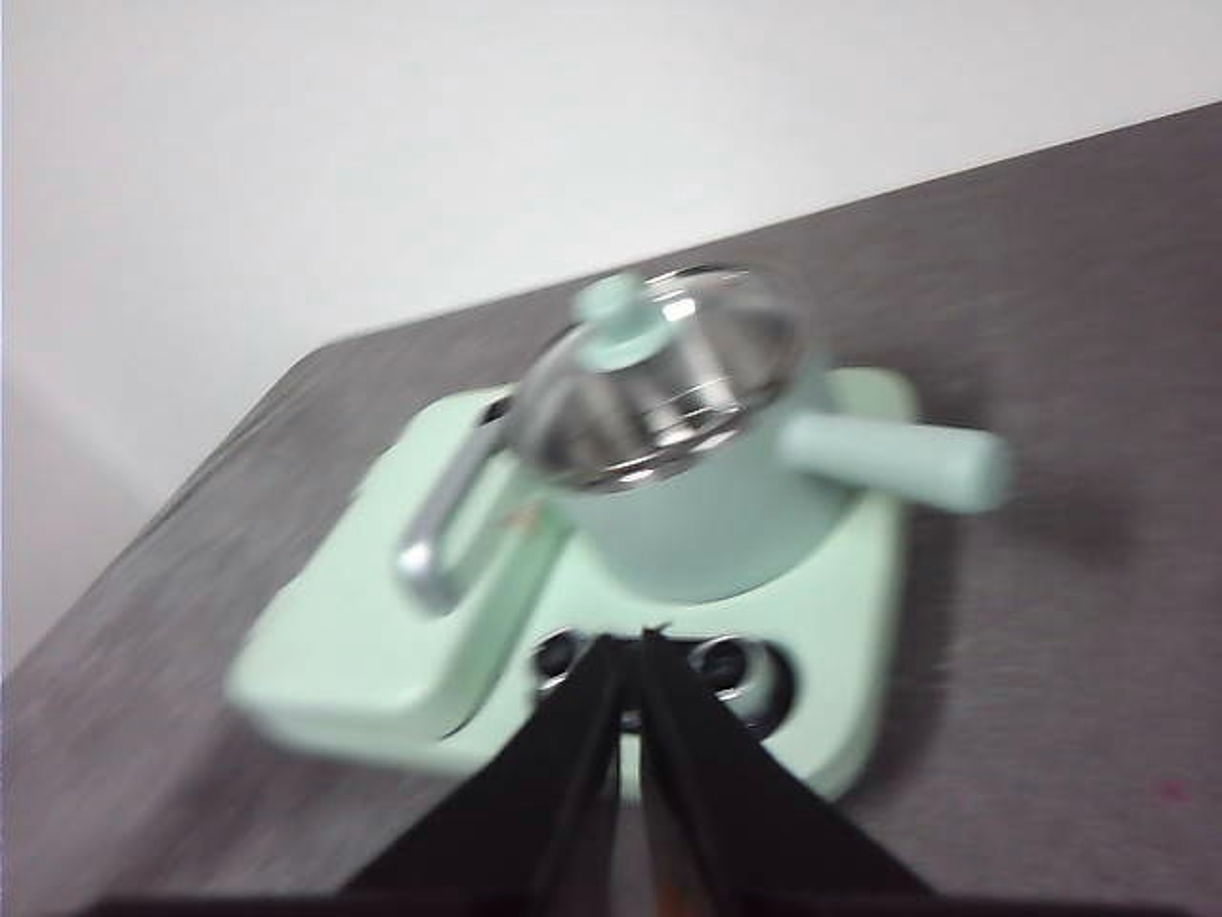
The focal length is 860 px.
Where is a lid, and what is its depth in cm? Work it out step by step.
Pixel: (669, 362)
Opposite edges: (507, 420), (799, 322)
Size in pixels = sqrt((799 - 507)^2 + (420 - 322)^2) = 308 px
True size ≈ 15.0 cm
Depth = focal length * true size / size in pixels = 860 * 15.0 / 308 = 41.9 cm
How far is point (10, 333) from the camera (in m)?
1.32
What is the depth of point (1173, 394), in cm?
44.3
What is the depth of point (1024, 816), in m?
0.33
